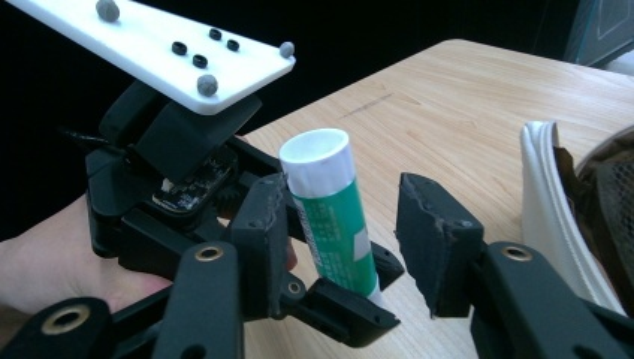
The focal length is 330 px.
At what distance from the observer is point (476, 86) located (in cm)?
43.9

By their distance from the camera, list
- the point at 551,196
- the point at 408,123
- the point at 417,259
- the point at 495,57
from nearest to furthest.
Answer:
the point at 417,259 → the point at 551,196 → the point at 408,123 → the point at 495,57

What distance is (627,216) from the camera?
0.186 meters

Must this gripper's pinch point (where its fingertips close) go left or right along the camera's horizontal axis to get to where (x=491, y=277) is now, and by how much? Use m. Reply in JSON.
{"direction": "right", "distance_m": 0.026}

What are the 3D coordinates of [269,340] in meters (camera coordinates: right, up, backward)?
(-0.034, -0.118, -0.237)

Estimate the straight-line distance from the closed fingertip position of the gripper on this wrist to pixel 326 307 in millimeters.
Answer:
50

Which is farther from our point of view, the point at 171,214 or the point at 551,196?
the point at 551,196

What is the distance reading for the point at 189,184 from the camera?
0.451 ft

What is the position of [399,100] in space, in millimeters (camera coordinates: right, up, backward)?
(116, 108, -449)

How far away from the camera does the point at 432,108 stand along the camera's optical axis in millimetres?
420

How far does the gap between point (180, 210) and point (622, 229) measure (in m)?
0.237

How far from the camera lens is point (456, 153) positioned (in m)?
0.346

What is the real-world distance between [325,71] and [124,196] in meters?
1.123

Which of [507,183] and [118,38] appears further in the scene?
[507,183]

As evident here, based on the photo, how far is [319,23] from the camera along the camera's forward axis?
1.077 m

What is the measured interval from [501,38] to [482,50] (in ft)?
3.060

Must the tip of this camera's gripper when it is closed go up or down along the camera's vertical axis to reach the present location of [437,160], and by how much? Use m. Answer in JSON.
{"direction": "up", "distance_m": 0.026}

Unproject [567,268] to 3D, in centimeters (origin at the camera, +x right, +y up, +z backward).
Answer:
(10.5, -3.7, -13.5)

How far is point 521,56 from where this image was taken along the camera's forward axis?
1.564 feet

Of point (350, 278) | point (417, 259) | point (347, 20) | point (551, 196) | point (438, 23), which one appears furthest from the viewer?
point (438, 23)

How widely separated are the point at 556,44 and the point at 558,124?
3.714 ft

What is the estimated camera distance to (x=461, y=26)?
1.364m

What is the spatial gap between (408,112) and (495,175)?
0.149m

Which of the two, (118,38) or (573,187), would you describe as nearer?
(118,38)

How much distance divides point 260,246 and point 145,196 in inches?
2.94

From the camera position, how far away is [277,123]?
1.556 feet

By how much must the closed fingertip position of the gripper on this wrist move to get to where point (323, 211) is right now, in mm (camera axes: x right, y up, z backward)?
(-6, -5, -3)
